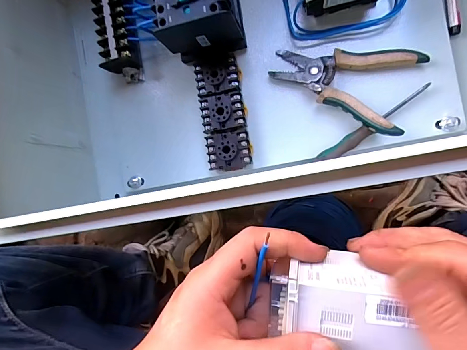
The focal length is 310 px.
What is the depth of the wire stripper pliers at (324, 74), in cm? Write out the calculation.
Opposite edges: (269, 75), (429, 57)
True size across the line of sight ≈ 17.8 cm
Apparent size = sqrt((429 - 269)^2 + (75 - 57)^2) = 161 px
Distance from the camera = focal length * true size / apparent size = 310 * 17.8 / 161 = 34.3 cm
